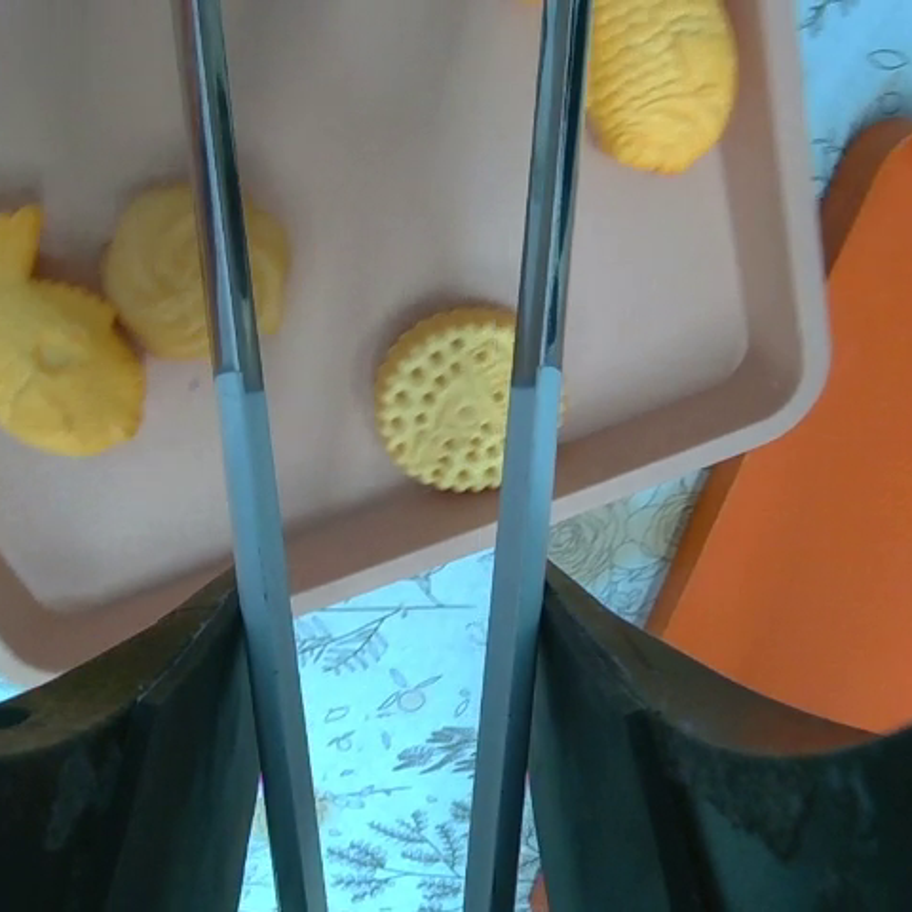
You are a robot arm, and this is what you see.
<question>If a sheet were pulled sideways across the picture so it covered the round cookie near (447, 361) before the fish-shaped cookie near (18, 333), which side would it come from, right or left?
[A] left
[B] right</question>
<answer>B</answer>
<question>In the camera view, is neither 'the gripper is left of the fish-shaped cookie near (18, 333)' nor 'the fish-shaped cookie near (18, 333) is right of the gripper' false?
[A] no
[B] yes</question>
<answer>A</answer>
